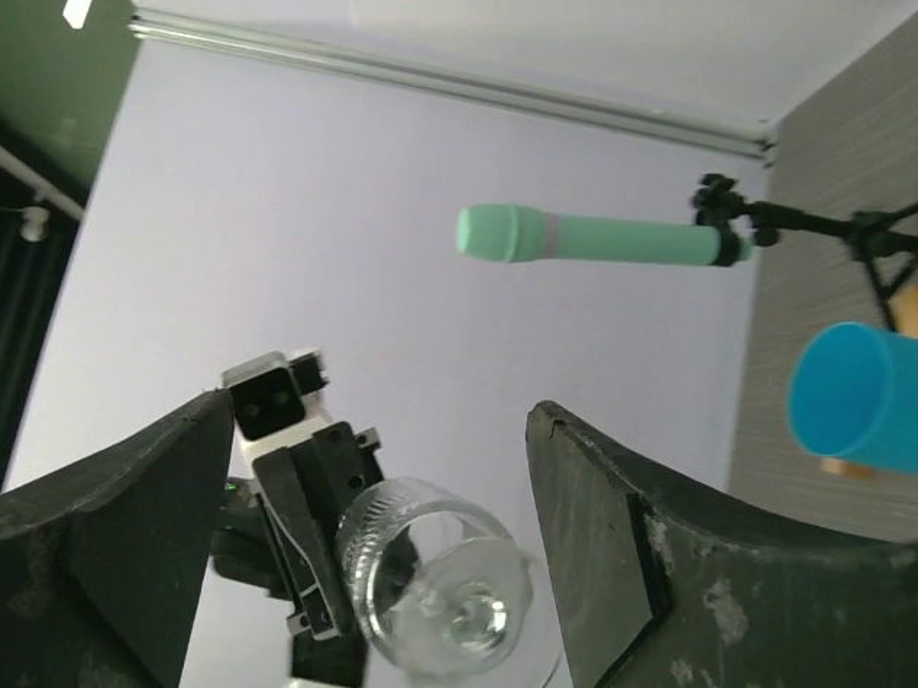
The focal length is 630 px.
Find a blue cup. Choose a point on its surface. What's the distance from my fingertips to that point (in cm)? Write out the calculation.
Where the fingertips would meet: at (375, 413), depth ≈ 14.9 cm
Blue cup: at (894, 399), depth ≈ 32.2 cm
Ahead = object depth - fingertip depth = 32.2 - 14.9 = 17.3 cm
Right of the fingertips ≈ 26.6 cm
Down from the fingertips ≈ 1.3 cm
Straight-line distance = sqrt(ahead^2 + right^2 + down^2) = sqrt(17.3^2 + 26.6^2 + 1.3^2) = 31.8 cm
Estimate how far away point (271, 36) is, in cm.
90.8
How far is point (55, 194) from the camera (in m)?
2.297
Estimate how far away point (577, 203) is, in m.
0.902
